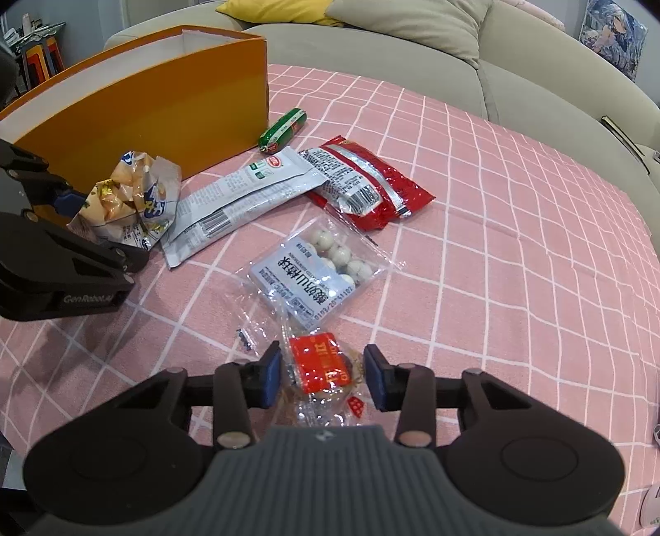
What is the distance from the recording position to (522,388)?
0.554 feet

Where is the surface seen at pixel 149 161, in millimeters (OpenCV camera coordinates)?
(-119, -79, 172)

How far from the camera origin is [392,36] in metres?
0.632

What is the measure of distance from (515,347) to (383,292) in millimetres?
106

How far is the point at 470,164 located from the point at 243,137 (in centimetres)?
24.5

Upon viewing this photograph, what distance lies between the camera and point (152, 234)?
0.180 m

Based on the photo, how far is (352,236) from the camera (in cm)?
22.4

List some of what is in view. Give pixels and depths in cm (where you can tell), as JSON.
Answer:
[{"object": "small red-labelled clear packet", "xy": [322, 367]}, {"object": "pink checked cloth", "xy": [515, 247], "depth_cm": 23.9}]

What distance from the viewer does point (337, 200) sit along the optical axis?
9.03 inches

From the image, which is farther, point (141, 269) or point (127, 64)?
point (127, 64)

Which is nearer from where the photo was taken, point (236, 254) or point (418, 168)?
point (236, 254)

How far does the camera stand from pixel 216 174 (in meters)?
0.259

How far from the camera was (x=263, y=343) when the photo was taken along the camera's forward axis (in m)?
0.171

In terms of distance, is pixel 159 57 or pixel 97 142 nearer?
pixel 97 142

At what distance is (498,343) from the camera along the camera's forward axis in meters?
0.187

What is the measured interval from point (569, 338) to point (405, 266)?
15.6cm

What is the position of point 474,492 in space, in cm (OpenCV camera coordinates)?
(2.6, 3.7, 3.9)

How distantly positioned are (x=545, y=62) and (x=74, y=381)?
4.410 ft
